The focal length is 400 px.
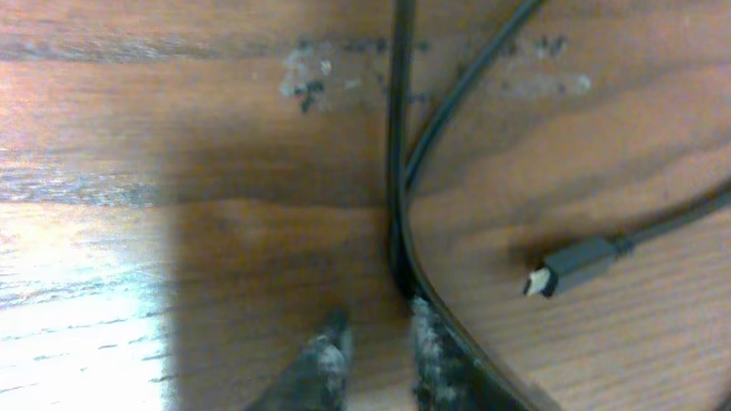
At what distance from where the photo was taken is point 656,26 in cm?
11.4

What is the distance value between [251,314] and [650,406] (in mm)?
127

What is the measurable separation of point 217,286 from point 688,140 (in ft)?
0.464

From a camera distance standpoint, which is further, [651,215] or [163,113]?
[651,215]

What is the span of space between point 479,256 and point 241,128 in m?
0.068

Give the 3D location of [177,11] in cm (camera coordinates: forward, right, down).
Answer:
(8.6, -4.0, -4.2)

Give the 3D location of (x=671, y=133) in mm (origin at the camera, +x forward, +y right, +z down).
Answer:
(118, 93, -22)

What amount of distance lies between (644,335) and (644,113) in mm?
68

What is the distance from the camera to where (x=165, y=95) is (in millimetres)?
87

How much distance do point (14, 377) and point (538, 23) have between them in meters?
0.148

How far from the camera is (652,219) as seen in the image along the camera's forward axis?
0.119 metres

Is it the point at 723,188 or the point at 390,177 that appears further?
the point at 723,188

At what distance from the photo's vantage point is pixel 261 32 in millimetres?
90

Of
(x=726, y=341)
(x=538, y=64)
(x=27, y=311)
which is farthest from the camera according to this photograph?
(x=726, y=341)

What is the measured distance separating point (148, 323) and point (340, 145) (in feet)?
0.194

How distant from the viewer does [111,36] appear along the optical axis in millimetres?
83

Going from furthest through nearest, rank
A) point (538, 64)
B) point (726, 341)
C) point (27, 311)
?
1. point (726, 341)
2. point (538, 64)
3. point (27, 311)

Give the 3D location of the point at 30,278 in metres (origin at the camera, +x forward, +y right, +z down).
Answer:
(0.083, -0.070, 0.015)

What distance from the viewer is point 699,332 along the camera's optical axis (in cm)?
12.7

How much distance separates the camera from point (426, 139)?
3.97 inches

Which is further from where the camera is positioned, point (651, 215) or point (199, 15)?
point (651, 215)

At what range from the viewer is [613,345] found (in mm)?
119

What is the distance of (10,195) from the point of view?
82mm
